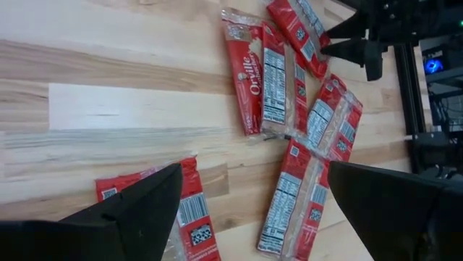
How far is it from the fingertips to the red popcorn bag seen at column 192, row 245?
approximately 19.5 centimetres
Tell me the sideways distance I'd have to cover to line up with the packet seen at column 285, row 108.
right: 6.7 centimetres
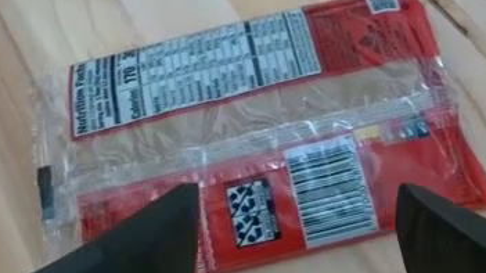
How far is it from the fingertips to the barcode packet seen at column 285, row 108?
approximately 7.9 centimetres
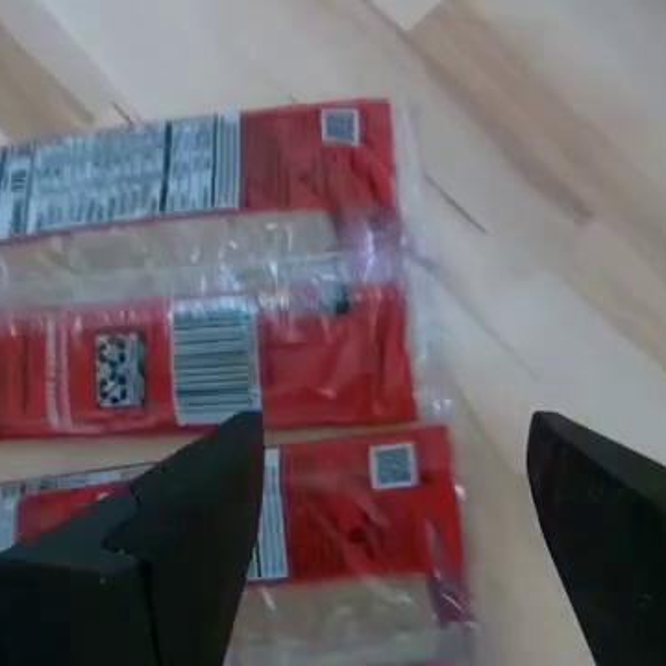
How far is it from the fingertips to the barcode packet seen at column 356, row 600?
approximately 9.0 centimetres
